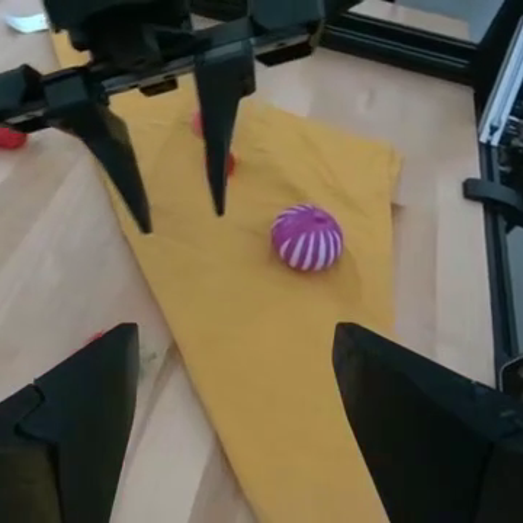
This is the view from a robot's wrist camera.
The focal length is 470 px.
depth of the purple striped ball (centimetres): 35.4
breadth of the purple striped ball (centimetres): 5.2
